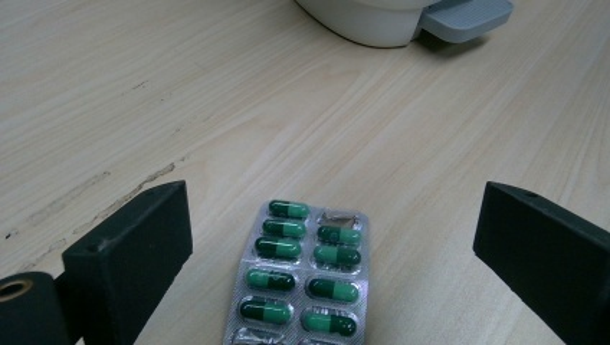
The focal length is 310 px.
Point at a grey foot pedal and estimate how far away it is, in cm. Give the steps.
Pixel: (456, 19)
Opposite edges: (420, 21), (507, 21)
Span in pixels = 507 - 420 = 87 px
Physical span ≈ 6.9 cm
Distance from the camera = focal length × physical span / span in pixels = 310 × 6.9 / 87 = 24.6 cm
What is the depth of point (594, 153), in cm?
19.1
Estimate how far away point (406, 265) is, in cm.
15.2
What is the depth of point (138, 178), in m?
0.179
